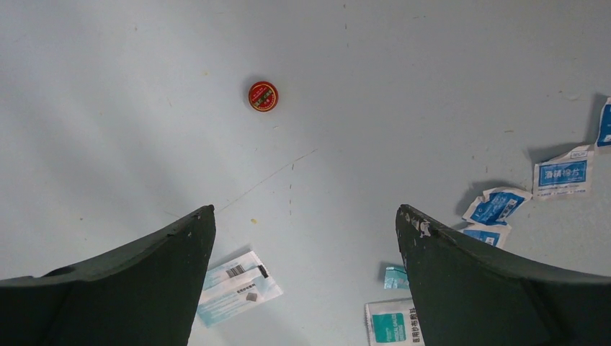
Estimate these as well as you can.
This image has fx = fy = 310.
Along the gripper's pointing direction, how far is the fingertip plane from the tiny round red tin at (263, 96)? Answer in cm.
14.3 centimetres in the pointing direction.
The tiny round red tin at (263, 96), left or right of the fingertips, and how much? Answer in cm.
3.7 centimetres left, more or less.
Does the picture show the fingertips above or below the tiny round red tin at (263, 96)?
In the picture, the fingertips are below the tiny round red tin at (263, 96).
